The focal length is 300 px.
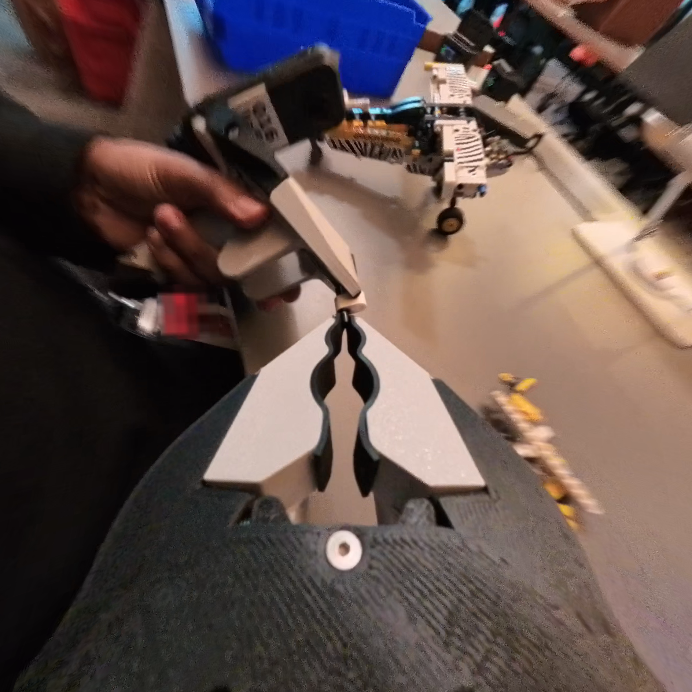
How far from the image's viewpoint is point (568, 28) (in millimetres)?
1465

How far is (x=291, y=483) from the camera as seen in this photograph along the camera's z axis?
67 mm

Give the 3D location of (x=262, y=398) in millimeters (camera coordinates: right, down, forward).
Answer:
(-24, 15, 86)

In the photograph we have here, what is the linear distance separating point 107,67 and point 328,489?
189.1 cm

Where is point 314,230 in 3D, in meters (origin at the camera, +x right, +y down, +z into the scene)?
(-0.016, -0.056, 0.144)

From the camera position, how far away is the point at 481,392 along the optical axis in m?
0.254

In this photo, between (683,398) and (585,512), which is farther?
(683,398)

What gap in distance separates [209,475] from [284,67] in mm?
245

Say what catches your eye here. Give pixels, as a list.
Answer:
- black pin [344, 317]

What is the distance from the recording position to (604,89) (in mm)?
1449

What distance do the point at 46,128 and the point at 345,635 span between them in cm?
28.2

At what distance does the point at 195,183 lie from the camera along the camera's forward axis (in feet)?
0.531

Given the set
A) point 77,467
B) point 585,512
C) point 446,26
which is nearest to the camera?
point 77,467

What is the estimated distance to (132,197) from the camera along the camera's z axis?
17.7 centimetres

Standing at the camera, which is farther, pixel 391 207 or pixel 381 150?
pixel 391 207

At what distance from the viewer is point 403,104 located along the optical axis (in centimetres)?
29.5

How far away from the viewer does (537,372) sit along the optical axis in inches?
11.22

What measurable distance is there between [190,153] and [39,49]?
6.580 feet
